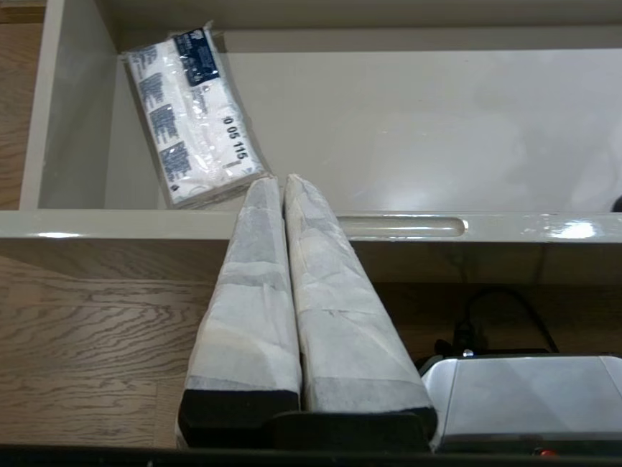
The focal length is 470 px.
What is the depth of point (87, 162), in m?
0.473
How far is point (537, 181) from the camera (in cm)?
51.2
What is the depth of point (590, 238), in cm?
28.4
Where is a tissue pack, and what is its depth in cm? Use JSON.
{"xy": [191, 115], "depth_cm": 50.6}
